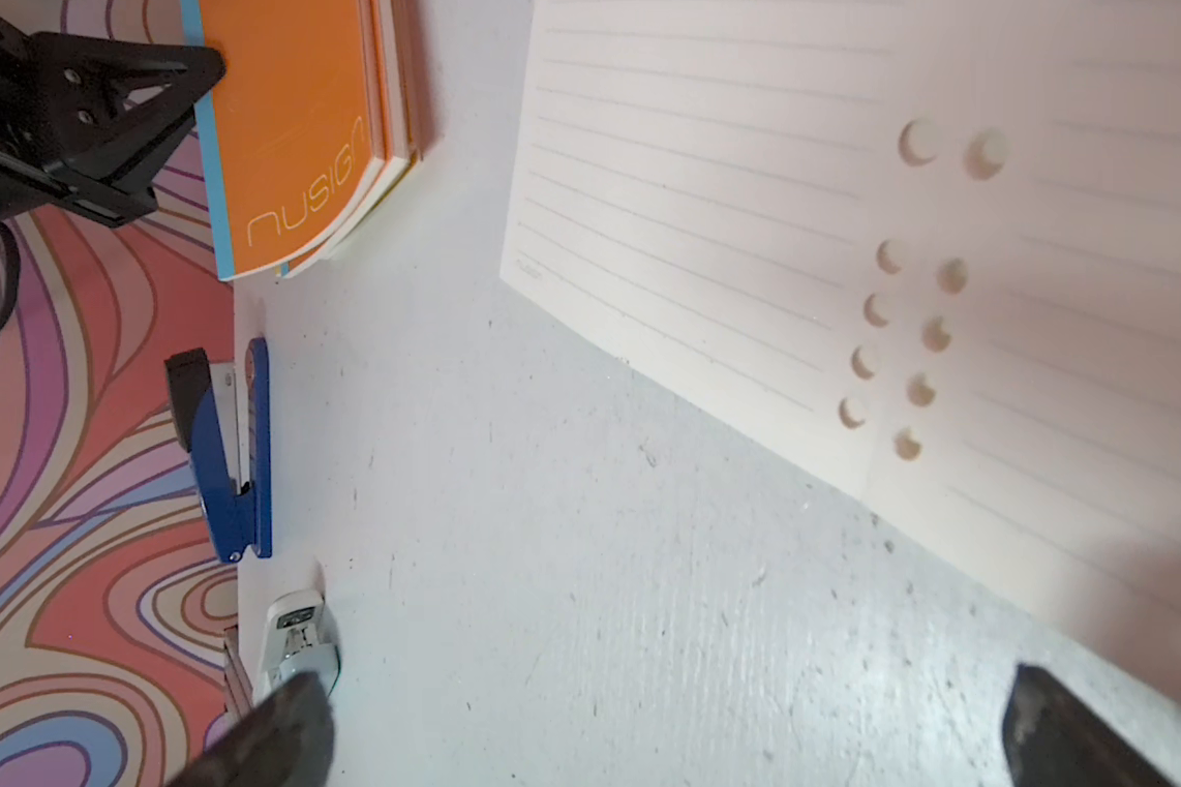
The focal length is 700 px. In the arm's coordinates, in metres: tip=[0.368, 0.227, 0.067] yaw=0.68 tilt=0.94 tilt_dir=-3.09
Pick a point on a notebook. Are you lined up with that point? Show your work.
Notebook: at (1109, 119)
Where the gripper would land if it went straight down: (895, 611)
Error right in the picture ~ 0.038 m
Error up in the picture ~ 0.077 m
Picture right, in the arm's axes = (cos(yaw), sin(yaw)) = (cos(0.68), sin(0.68)) = (0.778, 0.629)
Picture up, in the arm's axes = (-sin(yaw), cos(yaw)) = (-0.629, 0.778)
Move = error right * picture right + error up * picture up = 0.038 * (0.778, 0.629) + 0.077 * (-0.629, 0.778) = (-0.019, 0.084) m
Goal = tip + move = (0.368, 0.227) + (-0.019, 0.084) = (0.349, 0.311) m
Length of the move = sqrt((-0.019)**2 + 0.084**2) = 0.086 m
Lined up (within 0.02 m)? 0.086 >= 0.02, so no
